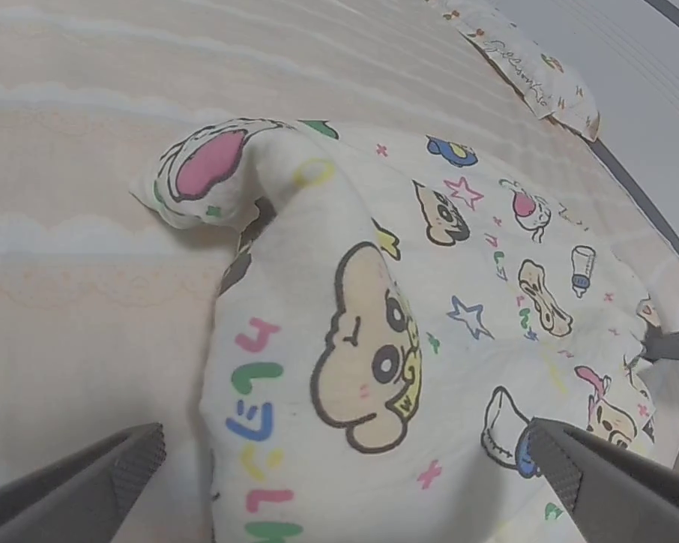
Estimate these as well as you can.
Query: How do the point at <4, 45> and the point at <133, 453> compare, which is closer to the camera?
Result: the point at <133, 453>
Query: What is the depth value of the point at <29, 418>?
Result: 0.079 meters
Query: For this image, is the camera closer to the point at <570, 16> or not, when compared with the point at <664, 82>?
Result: nope
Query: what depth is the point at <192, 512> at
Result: 0.089 meters
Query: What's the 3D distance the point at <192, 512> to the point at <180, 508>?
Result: 0.003 meters
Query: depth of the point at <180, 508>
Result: 0.089 meters
